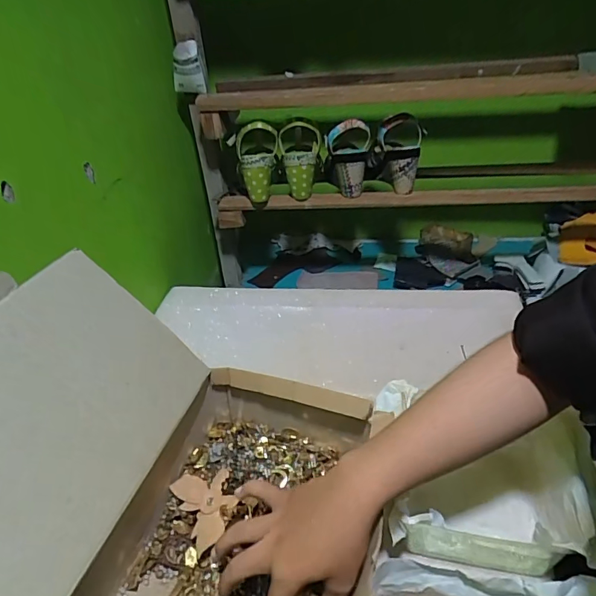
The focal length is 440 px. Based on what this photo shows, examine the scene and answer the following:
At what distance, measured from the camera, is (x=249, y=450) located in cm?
48.7

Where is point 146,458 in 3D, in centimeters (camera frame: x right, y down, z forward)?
(-13.4, 14.1, 39.1)

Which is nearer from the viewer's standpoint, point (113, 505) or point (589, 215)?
point (113, 505)

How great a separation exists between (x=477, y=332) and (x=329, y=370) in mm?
235

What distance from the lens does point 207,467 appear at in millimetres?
478

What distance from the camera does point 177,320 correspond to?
723 mm

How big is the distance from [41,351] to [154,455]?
13.2 cm

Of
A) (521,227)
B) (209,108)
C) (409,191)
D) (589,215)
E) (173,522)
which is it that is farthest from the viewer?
(521,227)

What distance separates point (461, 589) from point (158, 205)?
2.756 ft

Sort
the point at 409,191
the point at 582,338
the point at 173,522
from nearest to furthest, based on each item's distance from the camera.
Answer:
the point at 582,338
the point at 173,522
the point at 409,191

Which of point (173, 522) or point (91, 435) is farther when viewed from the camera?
point (173, 522)

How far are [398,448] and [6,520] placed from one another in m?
0.283

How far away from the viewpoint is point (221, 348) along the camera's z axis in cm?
67.9

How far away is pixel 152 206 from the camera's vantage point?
934 millimetres

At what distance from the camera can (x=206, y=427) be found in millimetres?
527

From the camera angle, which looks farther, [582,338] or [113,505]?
[113,505]

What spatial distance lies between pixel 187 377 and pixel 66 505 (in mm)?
158

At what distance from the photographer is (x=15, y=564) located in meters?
0.299

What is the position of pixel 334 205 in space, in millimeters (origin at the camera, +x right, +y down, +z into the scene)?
(72, -182, 870)

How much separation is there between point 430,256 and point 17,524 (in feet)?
3.091

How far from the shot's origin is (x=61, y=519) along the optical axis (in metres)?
0.329

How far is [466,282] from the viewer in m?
0.986

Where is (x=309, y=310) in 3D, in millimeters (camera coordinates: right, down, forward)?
(20, 21, 742)
